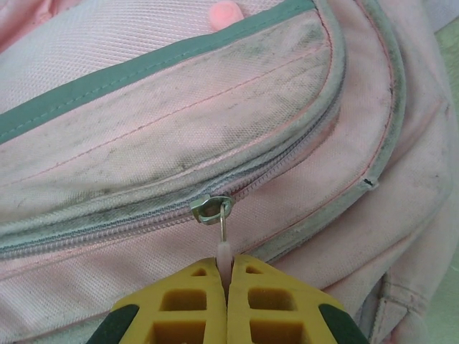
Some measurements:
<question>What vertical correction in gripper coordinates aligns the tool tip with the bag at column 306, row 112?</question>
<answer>Up 42 mm.</answer>
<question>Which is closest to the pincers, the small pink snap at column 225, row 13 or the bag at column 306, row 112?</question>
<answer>The bag.</answer>
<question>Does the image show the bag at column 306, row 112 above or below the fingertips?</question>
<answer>Above.</answer>
